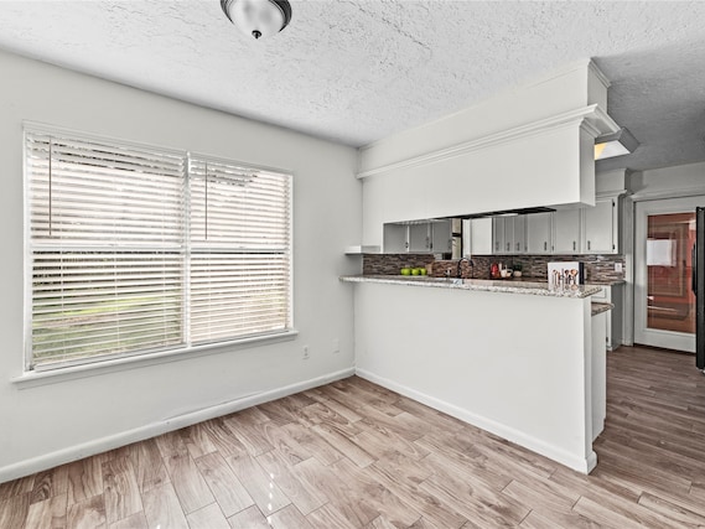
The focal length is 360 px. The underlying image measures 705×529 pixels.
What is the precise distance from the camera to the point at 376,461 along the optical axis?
236 cm

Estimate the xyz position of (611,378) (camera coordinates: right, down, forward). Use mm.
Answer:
(2833, 1253, 4019)

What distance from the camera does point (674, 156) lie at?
458cm

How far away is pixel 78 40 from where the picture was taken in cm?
195

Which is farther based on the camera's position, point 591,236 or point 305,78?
point 591,236

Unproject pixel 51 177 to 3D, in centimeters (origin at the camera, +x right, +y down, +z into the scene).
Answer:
(-194, -56, 221)

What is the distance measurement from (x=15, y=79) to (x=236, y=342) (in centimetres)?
228

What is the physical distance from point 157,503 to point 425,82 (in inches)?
122

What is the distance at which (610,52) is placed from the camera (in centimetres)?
217

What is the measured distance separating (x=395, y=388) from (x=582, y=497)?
1734mm

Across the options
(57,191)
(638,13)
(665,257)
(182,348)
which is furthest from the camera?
(665,257)

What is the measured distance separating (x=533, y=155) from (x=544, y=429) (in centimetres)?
189

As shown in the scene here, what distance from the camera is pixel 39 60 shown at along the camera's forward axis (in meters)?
2.14

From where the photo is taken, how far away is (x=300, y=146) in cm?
347

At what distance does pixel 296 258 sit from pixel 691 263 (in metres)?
5.38

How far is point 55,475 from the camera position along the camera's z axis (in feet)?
7.02

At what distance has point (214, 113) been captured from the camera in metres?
2.91

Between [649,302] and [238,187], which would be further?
[649,302]

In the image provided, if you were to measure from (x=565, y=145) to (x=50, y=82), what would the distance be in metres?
3.35

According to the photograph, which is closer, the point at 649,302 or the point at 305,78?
the point at 305,78

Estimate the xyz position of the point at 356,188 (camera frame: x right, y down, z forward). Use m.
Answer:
(0.03, -0.84, 3.98)

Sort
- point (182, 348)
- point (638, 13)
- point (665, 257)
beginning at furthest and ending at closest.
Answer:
point (665, 257) > point (182, 348) > point (638, 13)

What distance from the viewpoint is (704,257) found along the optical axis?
400cm
